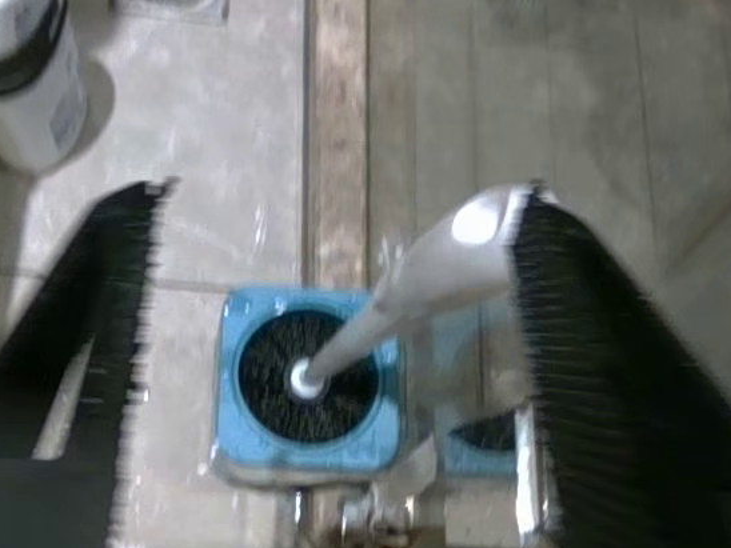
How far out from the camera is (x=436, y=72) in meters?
0.745

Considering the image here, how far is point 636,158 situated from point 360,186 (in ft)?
0.834

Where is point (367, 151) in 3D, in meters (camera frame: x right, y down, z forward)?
(-0.001, -0.098, 0.690)

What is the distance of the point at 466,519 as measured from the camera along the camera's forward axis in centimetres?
39.4

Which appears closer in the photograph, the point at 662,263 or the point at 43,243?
the point at 43,243

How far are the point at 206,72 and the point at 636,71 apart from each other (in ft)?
1.256

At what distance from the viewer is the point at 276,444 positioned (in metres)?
0.475

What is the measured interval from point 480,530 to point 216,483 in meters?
0.300

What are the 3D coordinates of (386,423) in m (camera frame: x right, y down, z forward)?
(0.010, 0.084, 0.491)

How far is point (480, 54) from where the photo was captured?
0.761 meters

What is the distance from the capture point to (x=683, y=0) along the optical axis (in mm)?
832

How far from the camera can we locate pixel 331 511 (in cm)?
58.4

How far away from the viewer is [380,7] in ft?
2.395

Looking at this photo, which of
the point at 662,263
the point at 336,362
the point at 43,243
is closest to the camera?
the point at 336,362

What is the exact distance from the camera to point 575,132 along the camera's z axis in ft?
2.500

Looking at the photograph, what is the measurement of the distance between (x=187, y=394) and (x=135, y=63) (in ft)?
0.931

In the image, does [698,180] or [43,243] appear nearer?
[43,243]

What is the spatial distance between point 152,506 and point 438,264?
0.431m

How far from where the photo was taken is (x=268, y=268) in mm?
687

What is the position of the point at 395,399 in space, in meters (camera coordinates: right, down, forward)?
(0.015, 0.072, 0.504)

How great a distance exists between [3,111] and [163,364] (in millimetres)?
220

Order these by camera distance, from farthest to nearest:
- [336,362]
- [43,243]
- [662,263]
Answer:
1. [662,263]
2. [43,243]
3. [336,362]
